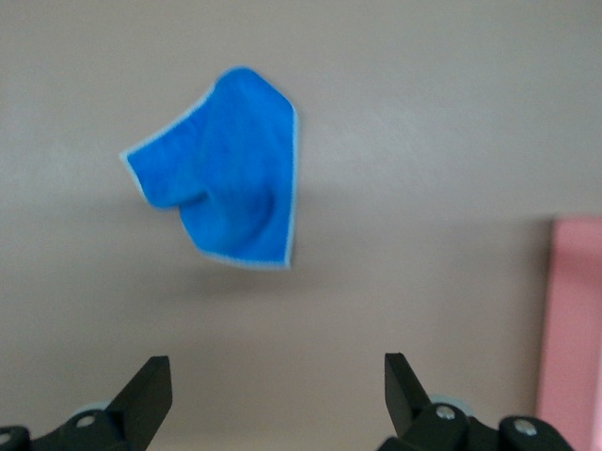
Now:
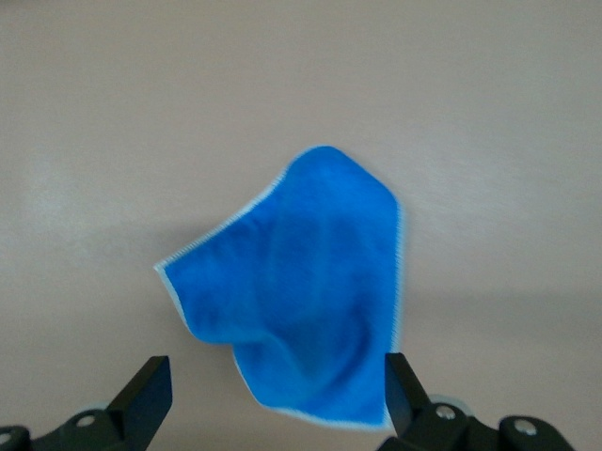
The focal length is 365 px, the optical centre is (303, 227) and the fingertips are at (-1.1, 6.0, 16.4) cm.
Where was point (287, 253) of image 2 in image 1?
[216, 143]
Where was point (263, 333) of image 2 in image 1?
[202, 195]
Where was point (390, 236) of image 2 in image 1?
[288, 133]
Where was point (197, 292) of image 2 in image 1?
[151, 173]
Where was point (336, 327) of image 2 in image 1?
[251, 195]
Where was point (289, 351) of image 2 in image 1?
[220, 208]
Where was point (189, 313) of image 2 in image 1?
[146, 188]
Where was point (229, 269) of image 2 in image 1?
[175, 156]
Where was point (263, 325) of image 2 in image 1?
[202, 191]
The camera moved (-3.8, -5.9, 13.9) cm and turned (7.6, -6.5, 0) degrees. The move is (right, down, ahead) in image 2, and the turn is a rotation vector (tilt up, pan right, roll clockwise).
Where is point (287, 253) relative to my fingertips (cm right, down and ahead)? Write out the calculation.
Match in image 1: (216, 143)
Lens distortion: small
Without the rotation = (216, 143) rotated by (-7.6, 6.5, 0) degrees = (260, 194)
Disparity in y = 194 − 253 = -59 px
Pixels from centre = 194 − 227 = -33 px
Depth = (focal length × move down − pixels from centre × move ahead) ÷ disparity = (365 × (-5.9) − (-33) × 13.9) ÷ (-59) = (-2153.5 − (-458.7)) ÷ (-59) = -1694.8 ÷ (-59) = 28.7 cm
Right of the camera = (x − centre x) × depth ÷ focal length = (287 − 303) × 28.7 ÷ 365 = -1.3 cm
Down from the camera = (y − centre y) × depth ÷ focal length = (253 − 227) × 28.7 ÷ 365 = 2.0 cm
Offset = (right, down, depth) − fingertips = (-1.3, 2.0, 28.7) − (-1.1, 6.0, 16.4) = (-0.2, -4.0, 12.3) cm
Between the fingers? no
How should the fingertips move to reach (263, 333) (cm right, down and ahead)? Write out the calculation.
Match in image 1: (202, 195)
Lens distortion: small
Without the rotation = (202, 195) rotated by (-7.6, 6.5, 0) degrees = (246, 244)
Disparity in y = 244 − 333 = -89 px
Pixels from centre = 244 − 227 = 17 px
Depth = (focal length × move down − pixels from centre × move ahead) ÷ disparity = (365 × (-5.9) − 17 × 13.9) ÷ (-89) = (-2153.5 − 236.3) ÷ (-89) = -2389.8 ÷ (-89) = 26.9 cm
Right of the camera = (x − centre x) × depth ÷ focal length = (263 − 303) × 26.9 ÷ 365 = -2.9 cm
Down from the camera = (y − centre y) × depth ÷ focal length = (333 − 227) × 26.9 ÷ 365 = 7.8 cm
Offset = (right, down, depth) − fingertips = (-2.9, 7.8, 26.9) − (-1.1, 6.0, 16.4) = (-1.8, 1.8, 10.5) cm
Between the fingers? no
